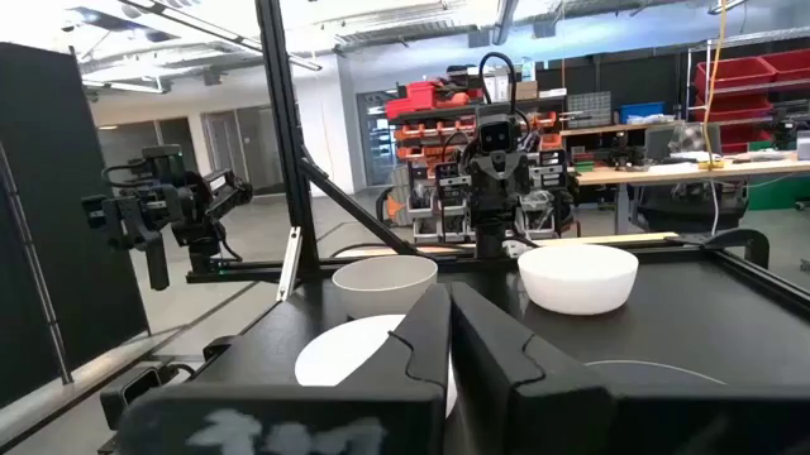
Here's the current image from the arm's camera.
The physical width of the bowl at (584, 291) comes out to 151 millimeters.
